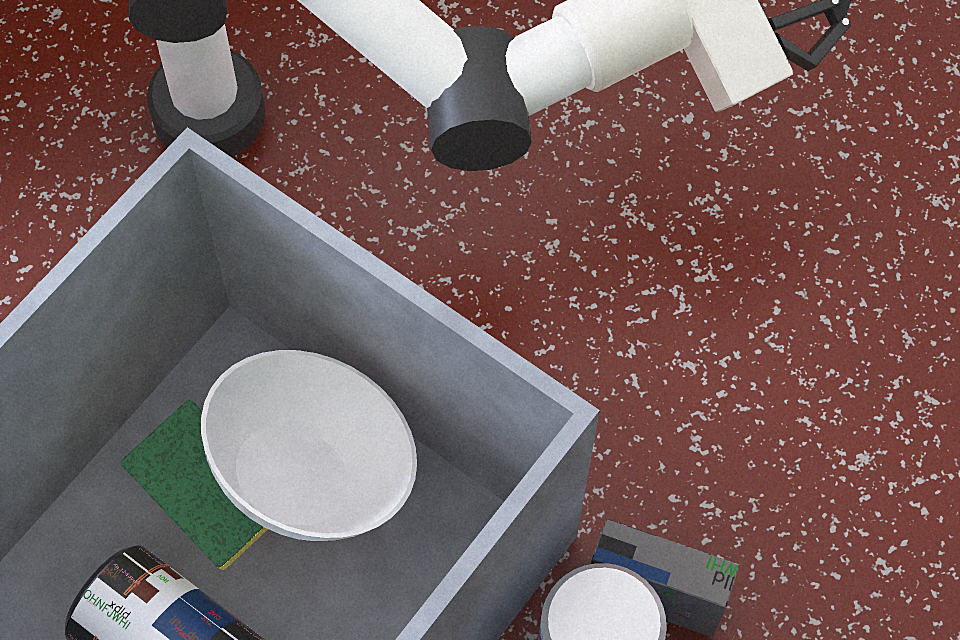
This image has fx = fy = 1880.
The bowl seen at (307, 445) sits 3.9 ft from the camera.
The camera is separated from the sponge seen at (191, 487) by 3.8 ft.
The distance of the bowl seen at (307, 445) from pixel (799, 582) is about 1.1 ft.
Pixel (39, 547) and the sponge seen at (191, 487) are 0.5 ft apart.
